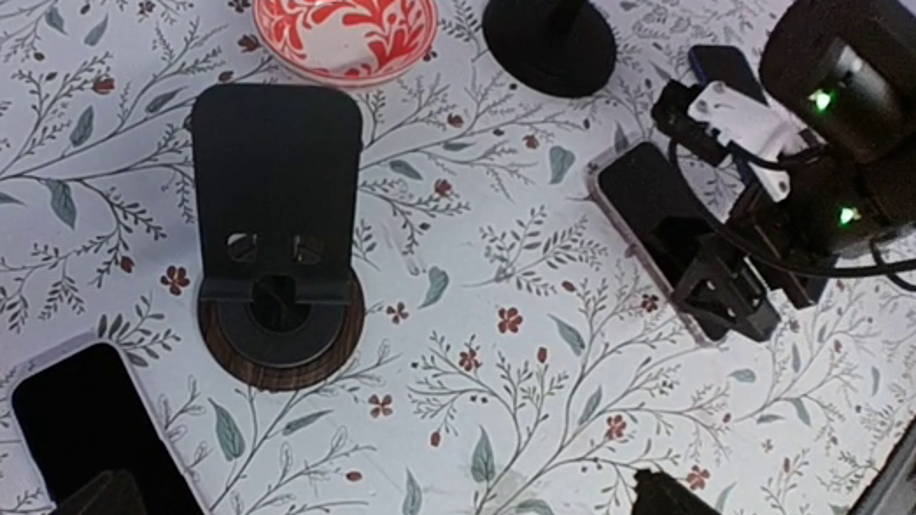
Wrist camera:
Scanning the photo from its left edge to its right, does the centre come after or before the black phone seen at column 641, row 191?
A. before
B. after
A.
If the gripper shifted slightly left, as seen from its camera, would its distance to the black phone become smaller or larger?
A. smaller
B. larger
B.
